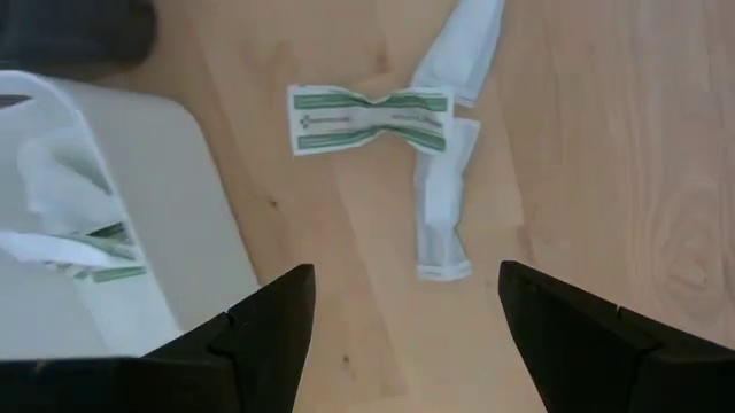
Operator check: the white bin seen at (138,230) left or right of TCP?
Left, as far as I can tell.
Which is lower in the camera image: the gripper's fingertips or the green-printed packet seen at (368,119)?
In the camera image, the gripper's fingertips appear lower than the green-printed packet seen at (368,119).
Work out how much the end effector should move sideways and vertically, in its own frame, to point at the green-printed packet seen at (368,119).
Shift 1.2cm to the left and 3.4cm up.
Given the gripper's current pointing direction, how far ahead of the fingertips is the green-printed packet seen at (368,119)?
It's 9.7cm.
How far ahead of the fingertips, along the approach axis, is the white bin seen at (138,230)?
About 3.1cm, forward only.
